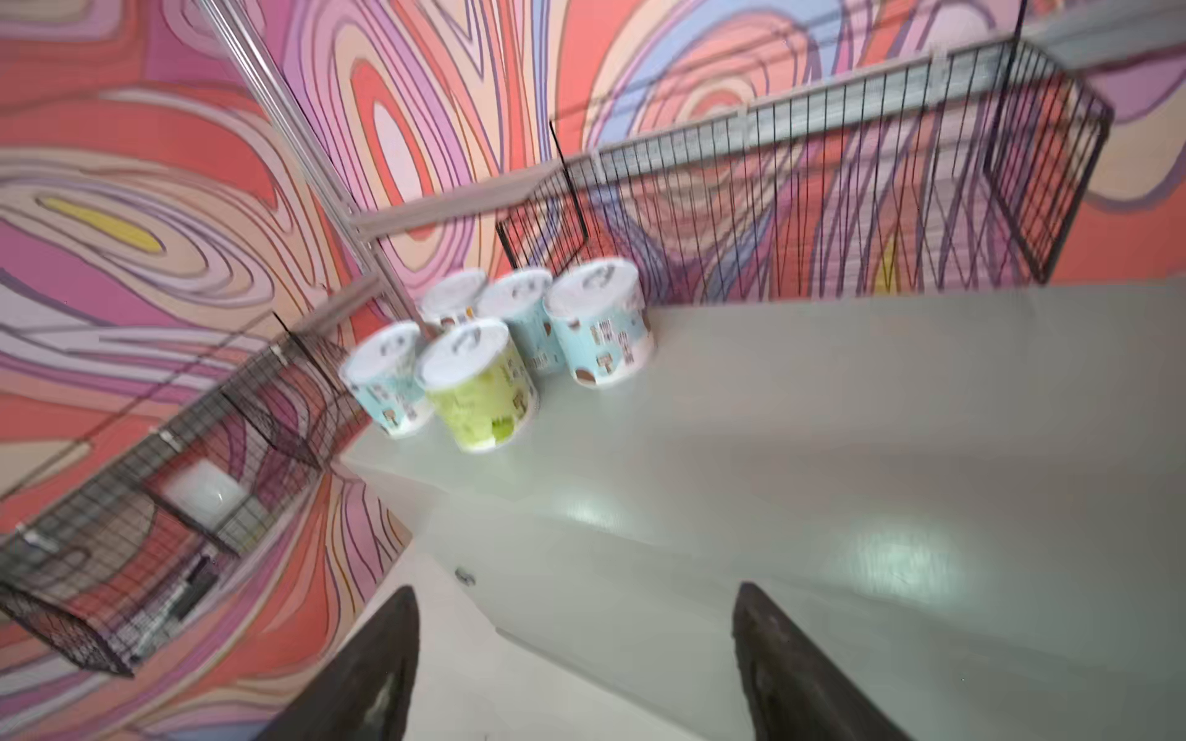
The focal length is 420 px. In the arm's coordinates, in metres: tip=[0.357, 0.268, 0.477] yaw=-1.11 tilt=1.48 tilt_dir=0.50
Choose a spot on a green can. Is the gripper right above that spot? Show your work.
Green can: pixel (471, 372)
Where the gripper would land: below the image
Offset right in the image: about -0.078 m
Offset up in the image: about 0.183 m
Image right, in the arm's axes = (cos(yaw), sin(yaw)) = (cos(-1.11), sin(-1.11)) = (0.445, -0.896)
Image up, in the arm's axes = (-sin(yaw), cos(yaw)) = (0.896, 0.445)
Move = offset right * image right + offset up * image up = -0.078 * (0.445, -0.896) + 0.183 * (0.896, 0.445) = (0.129, 0.151) m
Target = tip + move = (0.357, 0.268) + (0.129, 0.151) = (0.486, 0.419) m
Distance to move = sqrt(0.129^2 + 0.151^2) = 0.199 m
Lined up (within 0.02 m)? 0.199 >= 0.02, so no
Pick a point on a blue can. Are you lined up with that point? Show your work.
Blue can: pixel (595, 304)
Where the gripper would land: below the image
Offset right in the image: about 0.011 m
Offset up in the image: about 0.219 m
Image right, in the arm's axes = (cos(yaw), sin(yaw)) = (cos(-1.11), sin(-1.11)) = (0.445, -0.896)
Image up, in the arm's axes = (-sin(yaw), cos(yaw)) = (0.896, 0.445)
Move = offset right * image right + offset up * image up = 0.011 * (0.445, -0.896) + 0.219 * (0.896, 0.445) = (0.201, 0.088) m
Target = tip + move = (0.357, 0.268) + (0.201, 0.088) = (0.558, 0.356) m
Distance to move = sqrt(0.201^2 + 0.088^2) = 0.219 m
Lined up (within 0.02 m)? 0.219 >= 0.02, so no
